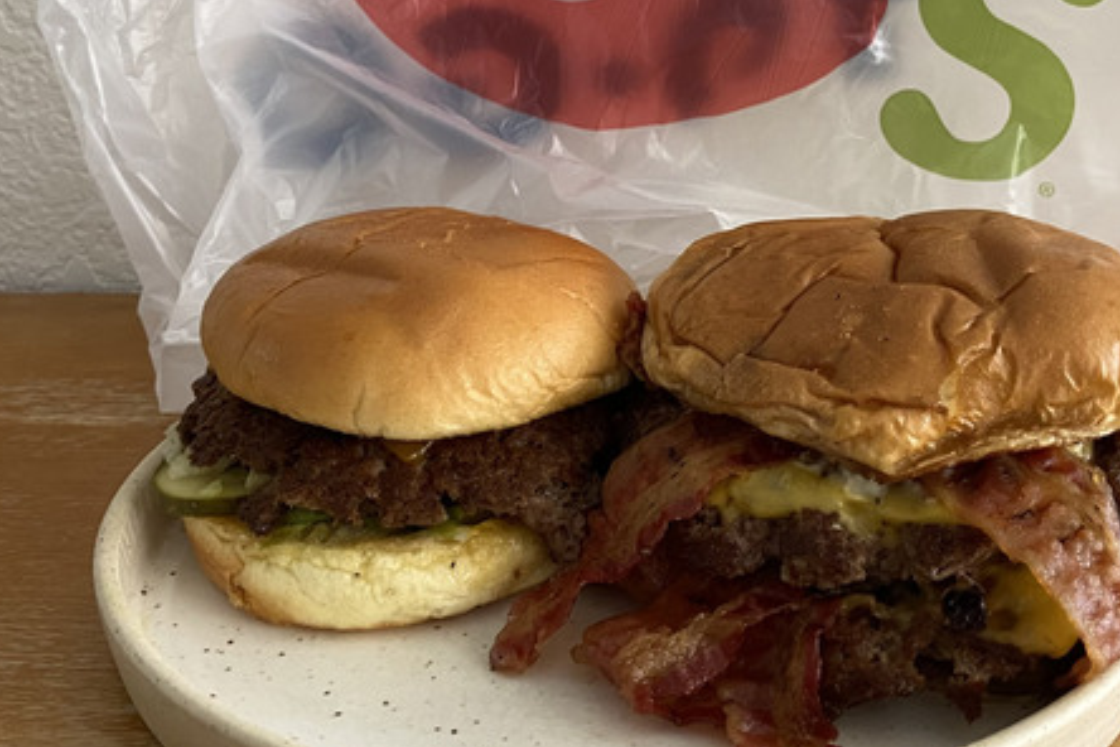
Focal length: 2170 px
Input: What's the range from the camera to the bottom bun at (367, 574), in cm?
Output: 46.0 cm
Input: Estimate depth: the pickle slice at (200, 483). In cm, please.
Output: 48.1 cm
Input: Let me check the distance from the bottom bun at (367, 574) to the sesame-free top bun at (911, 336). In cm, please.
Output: 12.8 cm
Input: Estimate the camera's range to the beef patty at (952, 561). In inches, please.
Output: 16.7 in
